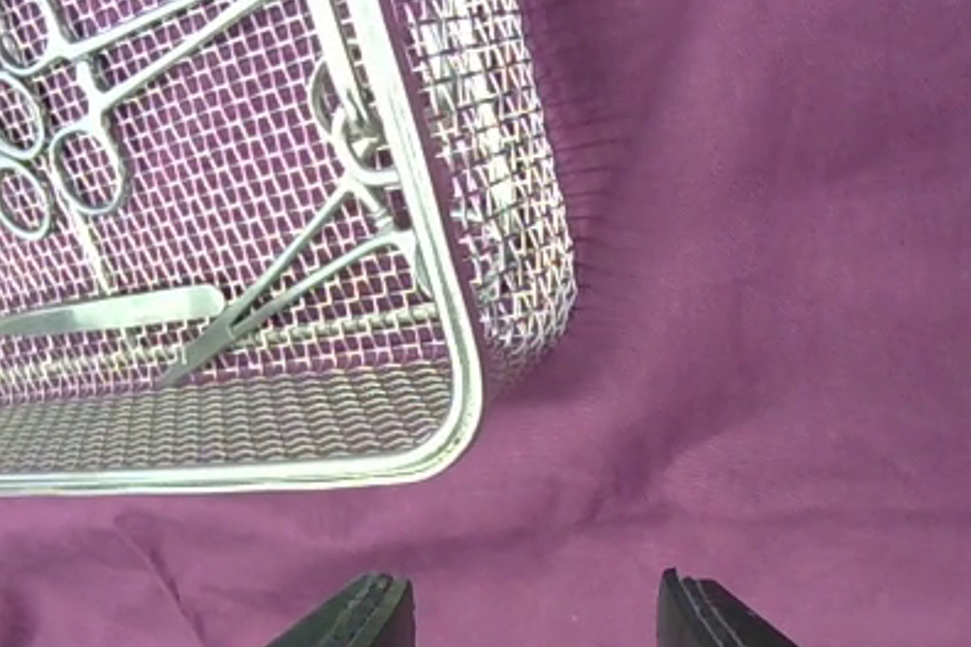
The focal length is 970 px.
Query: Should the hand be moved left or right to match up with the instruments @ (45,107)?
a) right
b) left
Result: b
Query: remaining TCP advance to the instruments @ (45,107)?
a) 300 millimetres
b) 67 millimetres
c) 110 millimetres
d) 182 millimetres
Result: d
